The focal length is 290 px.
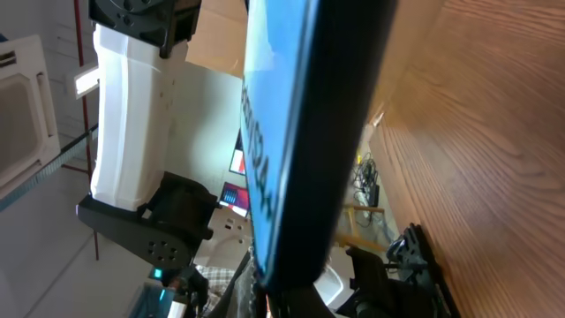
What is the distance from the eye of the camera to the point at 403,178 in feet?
2.017

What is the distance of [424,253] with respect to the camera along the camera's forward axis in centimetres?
46.3

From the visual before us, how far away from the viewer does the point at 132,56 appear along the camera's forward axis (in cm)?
22.1

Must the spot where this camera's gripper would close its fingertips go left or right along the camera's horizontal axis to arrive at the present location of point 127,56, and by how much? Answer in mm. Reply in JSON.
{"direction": "left", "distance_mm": 118}

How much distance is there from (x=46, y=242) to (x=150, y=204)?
16.158 feet

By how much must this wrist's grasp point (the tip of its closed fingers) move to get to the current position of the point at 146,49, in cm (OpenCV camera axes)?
(-10.2, -11.8, 12.3)

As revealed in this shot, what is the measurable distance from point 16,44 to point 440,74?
390.9 centimetres

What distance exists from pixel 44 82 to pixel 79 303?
10.685ft

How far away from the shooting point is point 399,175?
639 mm

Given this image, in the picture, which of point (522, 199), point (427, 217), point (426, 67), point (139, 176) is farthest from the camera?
point (426, 67)

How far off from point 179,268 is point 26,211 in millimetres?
4600

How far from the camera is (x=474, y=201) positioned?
0.414m

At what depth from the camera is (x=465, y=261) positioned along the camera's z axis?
39.5 centimetres

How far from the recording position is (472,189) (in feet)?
1.392

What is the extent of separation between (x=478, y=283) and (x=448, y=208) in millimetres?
122

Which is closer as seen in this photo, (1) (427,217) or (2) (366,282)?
(2) (366,282)

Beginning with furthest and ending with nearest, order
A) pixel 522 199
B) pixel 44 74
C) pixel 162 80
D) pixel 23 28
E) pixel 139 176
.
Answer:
pixel 44 74
pixel 23 28
pixel 522 199
pixel 139 176
pixel 162 80

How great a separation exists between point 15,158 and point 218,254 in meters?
4.059

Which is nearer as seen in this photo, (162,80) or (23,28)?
(162,80)

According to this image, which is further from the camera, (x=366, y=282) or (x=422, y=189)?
(x=422, y=189)

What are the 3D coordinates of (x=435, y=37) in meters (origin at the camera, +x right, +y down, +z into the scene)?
(0.368, -0.284, 0.670)

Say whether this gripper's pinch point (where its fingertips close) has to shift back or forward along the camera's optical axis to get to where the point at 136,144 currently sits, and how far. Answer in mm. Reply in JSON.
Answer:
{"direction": "forward", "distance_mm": 169}

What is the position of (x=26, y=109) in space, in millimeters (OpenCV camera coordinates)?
(-2829, -544, 3162)

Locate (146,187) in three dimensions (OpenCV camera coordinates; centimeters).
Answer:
(-13.8, 3.1, 29.8)

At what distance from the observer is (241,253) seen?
344mm

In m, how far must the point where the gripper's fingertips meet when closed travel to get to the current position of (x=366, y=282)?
0.326

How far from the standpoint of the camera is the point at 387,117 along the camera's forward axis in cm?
79.7
